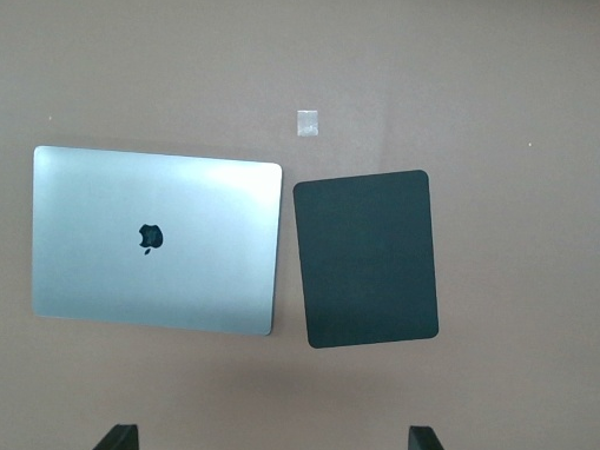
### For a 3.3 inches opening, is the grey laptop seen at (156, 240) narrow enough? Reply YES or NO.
NO.

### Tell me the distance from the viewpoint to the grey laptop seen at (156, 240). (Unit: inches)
21.9 inches.

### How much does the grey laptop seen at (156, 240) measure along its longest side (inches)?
12.0 inches.

